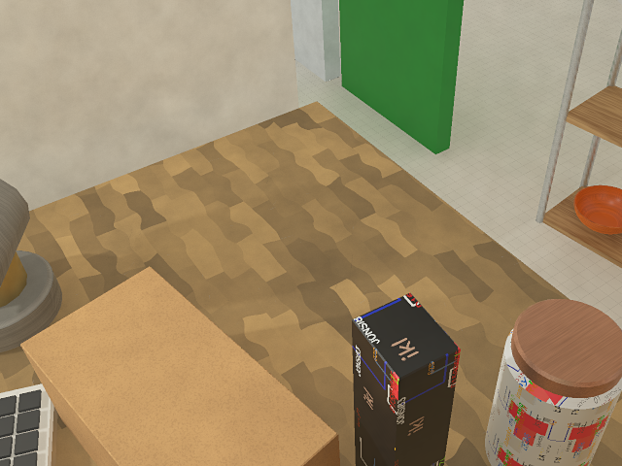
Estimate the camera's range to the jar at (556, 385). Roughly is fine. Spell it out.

Thirty-nine centimetres

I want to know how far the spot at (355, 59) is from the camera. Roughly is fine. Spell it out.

One hundred ninety-nine centimetres

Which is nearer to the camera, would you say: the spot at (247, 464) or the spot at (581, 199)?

The spot at (247, 464)

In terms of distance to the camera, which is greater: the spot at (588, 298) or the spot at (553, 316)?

The spot at (588, 298)

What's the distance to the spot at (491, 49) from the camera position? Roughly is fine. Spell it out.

Two hundred twenty-five centimetres

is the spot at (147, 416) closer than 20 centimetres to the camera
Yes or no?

No

